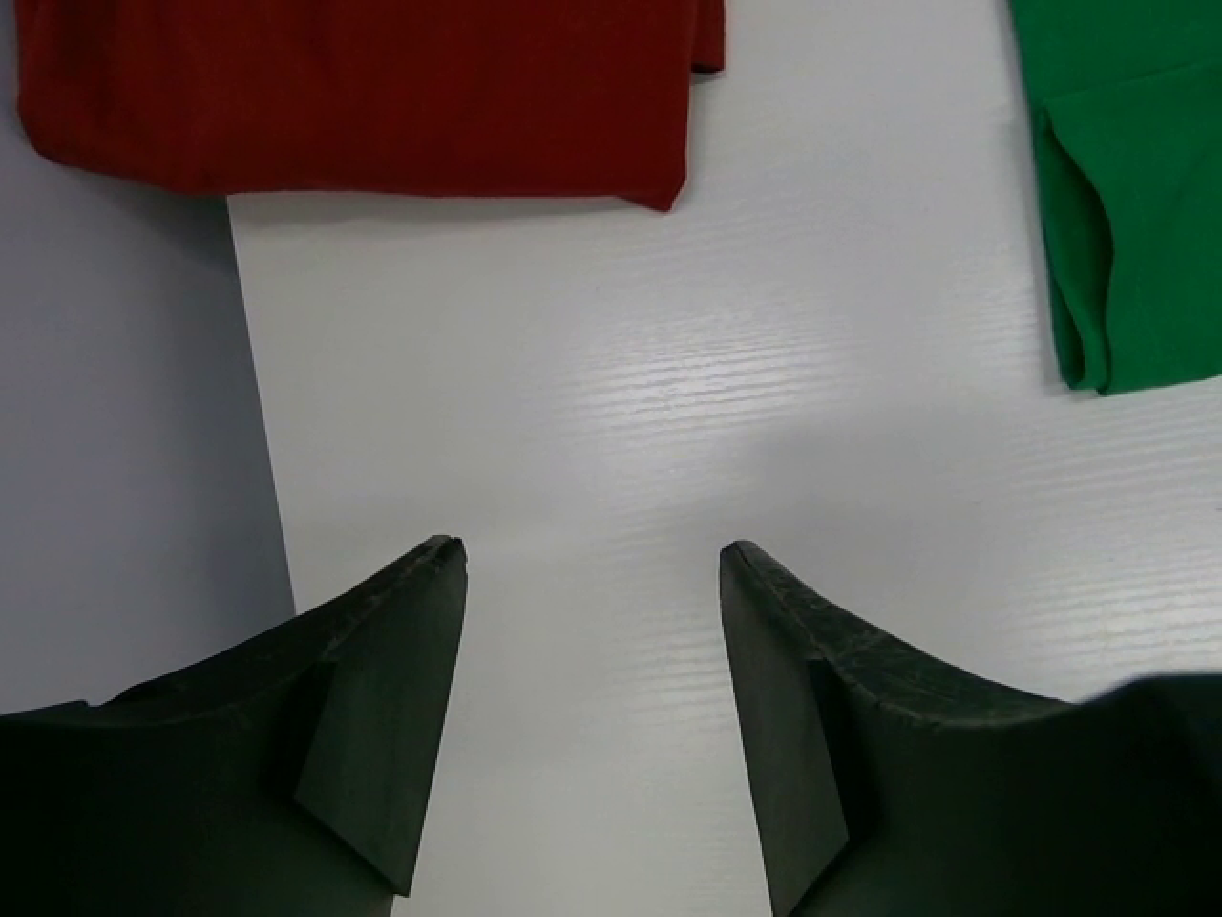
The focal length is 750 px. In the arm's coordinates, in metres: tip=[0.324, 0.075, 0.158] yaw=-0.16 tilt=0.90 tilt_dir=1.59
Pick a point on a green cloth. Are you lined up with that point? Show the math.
Green cloth: pixel (1121, 75)
Spot straight below the gripper: (684, 508)
Offset right in the image ≈ 0.152 m
Offset up in the image ≈ 0.147 m
Image right, in the arm's axes = (cos(yaw), sin(yaw)) = (cos(-0.16), sin(-0.16)) = (0.987, -0.159)
Image up, in the arm's axes = (-sin(yaw), cos(yaw)) = (0.159, 0.987)
Move = offset right · image right + offset up · image up = 0.152 · (0.987, -0.159) + 0.147 · (0.159, 0.987) = (0.173, 0.121) m
Goal = tip + move = (0.324, 0.075) + (0.173, 0.121) = (0.497, 0.196) m
Distance to move = √(0.173² + 0.121²) = 0.211 m
Lined up (within 0.02 m)? 0.211 ≥ 0.02, so no
